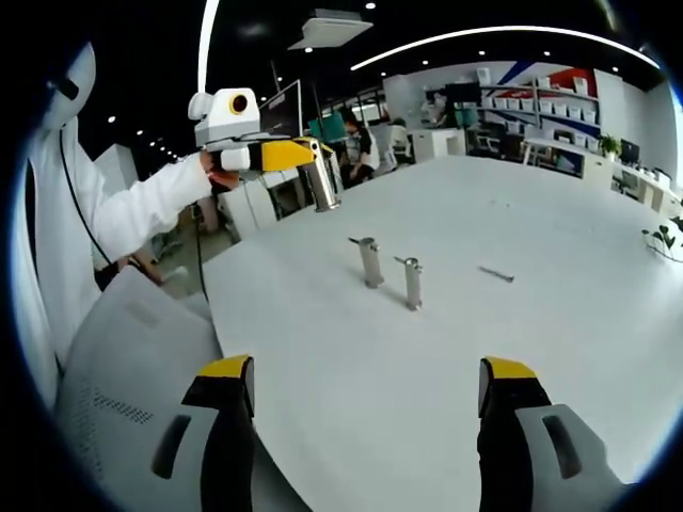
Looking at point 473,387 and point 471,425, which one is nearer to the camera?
point 471,425

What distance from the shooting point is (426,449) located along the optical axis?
119 millimetres

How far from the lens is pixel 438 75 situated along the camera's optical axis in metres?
3.699

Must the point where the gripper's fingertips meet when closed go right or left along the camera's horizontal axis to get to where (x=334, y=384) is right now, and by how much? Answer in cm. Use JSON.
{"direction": "left", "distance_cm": 2.4}

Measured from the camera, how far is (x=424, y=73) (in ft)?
12.595

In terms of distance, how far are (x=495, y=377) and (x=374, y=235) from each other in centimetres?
34.9

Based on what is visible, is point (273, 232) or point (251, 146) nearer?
point (251, 146)

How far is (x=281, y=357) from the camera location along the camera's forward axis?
0.729ft

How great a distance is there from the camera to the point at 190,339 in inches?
9.05

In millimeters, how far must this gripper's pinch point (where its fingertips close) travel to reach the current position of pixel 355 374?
80

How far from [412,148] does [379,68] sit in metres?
3.126

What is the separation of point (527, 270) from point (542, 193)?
405 millimetres

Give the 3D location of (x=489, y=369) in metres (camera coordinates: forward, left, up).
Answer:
(0.089, -0.066, -0.054)

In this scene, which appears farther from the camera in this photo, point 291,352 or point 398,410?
point 291,352

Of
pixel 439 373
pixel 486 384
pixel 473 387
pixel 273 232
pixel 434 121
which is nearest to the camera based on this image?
pixel 486 384

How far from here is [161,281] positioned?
856mm

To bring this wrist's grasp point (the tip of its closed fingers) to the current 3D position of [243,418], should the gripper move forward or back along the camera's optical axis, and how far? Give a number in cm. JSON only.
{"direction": "back", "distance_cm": 6.2}

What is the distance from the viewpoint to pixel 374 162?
7.614 feet

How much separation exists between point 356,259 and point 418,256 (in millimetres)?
96

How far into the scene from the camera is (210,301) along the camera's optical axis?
0.339 m

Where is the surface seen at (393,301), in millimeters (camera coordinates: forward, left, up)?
(265, -45, -48)

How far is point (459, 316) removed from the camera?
0.727 feet

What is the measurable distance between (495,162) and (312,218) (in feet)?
2.738

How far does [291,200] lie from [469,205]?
96.64 inches

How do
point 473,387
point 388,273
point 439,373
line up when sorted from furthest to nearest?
point 388,273
point 439,373
point 473,387

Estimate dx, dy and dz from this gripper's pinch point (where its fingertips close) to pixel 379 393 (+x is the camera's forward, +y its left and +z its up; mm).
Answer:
(46, -16, -52)

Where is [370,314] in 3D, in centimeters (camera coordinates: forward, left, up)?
(25.4, -1.7, -6.1)
